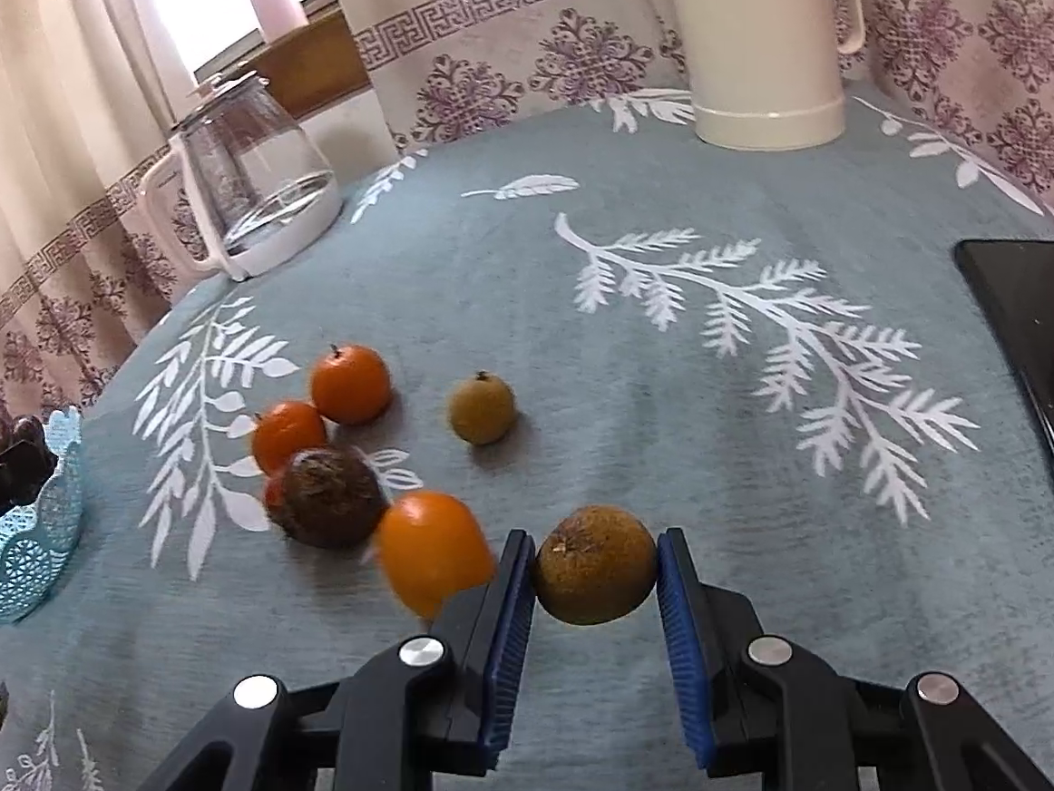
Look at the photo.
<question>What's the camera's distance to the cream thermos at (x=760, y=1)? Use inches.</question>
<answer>~11.6 in</answer>
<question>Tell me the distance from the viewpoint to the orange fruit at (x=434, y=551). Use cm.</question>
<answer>~15.7 cm</answer>
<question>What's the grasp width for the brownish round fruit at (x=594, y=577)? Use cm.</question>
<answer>~2.7 cm</answer>
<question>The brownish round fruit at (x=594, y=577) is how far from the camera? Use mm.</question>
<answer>~105 mm</answer>
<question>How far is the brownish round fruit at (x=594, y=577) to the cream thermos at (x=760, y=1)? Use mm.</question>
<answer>~378 mm</answer>
